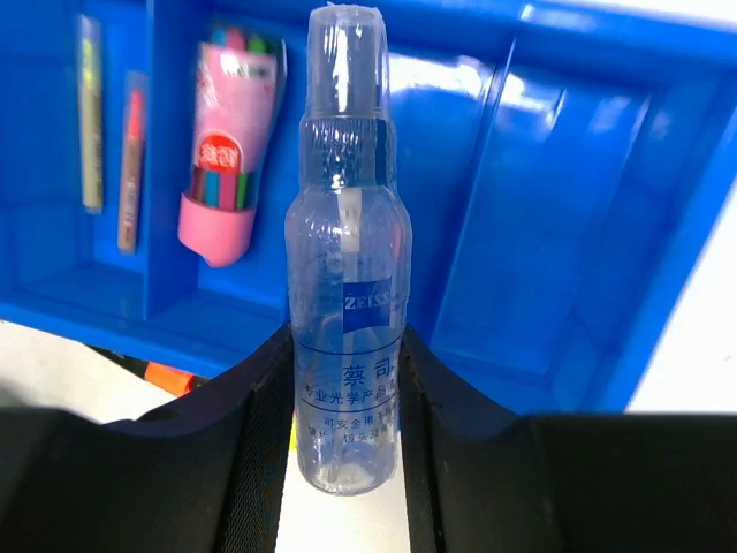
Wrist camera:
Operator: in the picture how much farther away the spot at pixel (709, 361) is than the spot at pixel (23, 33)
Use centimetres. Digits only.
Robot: 4.0
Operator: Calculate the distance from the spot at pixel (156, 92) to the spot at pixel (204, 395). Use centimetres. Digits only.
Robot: 19.2
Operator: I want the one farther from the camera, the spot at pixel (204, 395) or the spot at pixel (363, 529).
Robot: spot at pixel (363, 529)
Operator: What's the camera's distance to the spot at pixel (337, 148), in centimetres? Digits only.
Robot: 11.2
